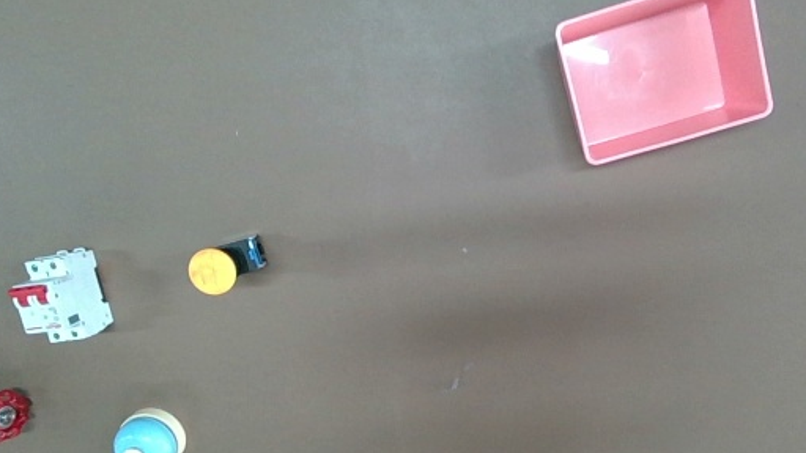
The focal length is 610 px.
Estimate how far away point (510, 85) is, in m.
0.526
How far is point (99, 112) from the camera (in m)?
0.544
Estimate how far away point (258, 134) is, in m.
0.543
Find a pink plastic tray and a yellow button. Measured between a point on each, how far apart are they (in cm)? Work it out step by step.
Pink plastic tray: at (665, 69), depth ≈ 51.5 cm
Yellow button: at (210, 269), depth ≈ 49.6 cm
Difference in the image plane ≈ 41.5 cm
Depth difference = 51.5 − 49.6 = 1.9 cm
Total distance = √(difference in the image plane² + depth difference²) = √(41.5² + 1.9²) = 41.5 cm
